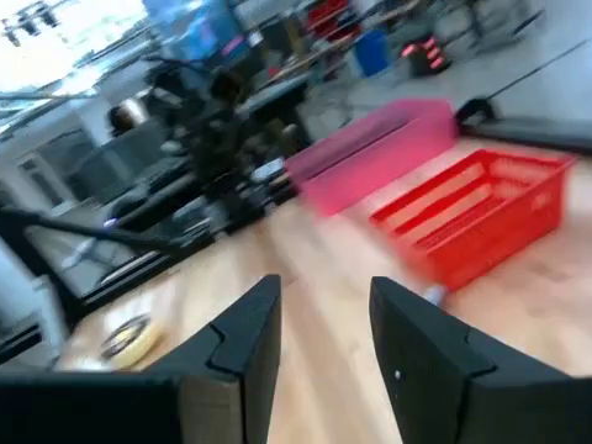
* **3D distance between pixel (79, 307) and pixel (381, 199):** 595 millimeters
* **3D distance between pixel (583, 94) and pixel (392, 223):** 2920 millimeters
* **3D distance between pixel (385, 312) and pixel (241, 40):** 1047 millimeters
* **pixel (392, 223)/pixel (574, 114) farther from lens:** pixel (574, 114)
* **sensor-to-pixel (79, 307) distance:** 749 millimeters
